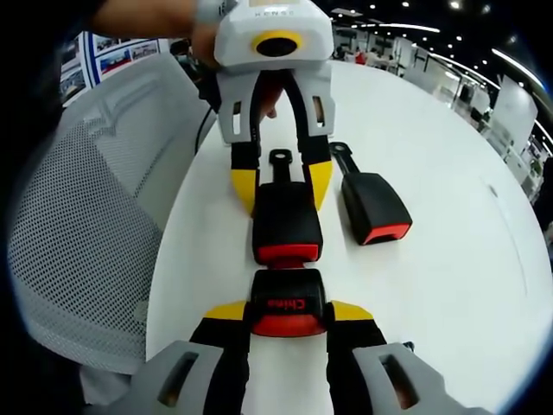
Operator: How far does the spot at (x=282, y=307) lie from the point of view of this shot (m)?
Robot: 0.10
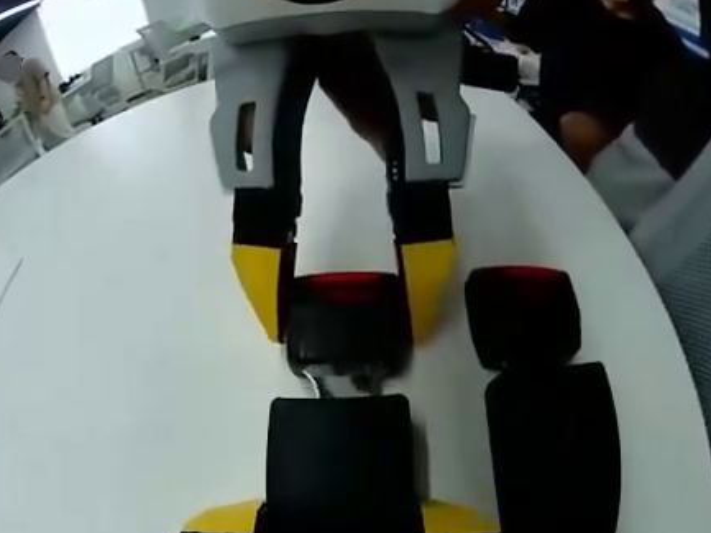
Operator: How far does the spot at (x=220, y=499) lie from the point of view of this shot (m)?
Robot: 0.11
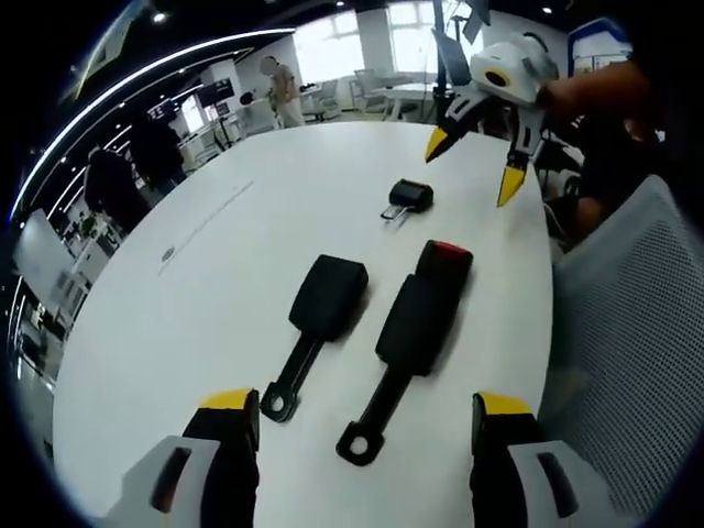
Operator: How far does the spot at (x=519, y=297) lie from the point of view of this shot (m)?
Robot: 0.19
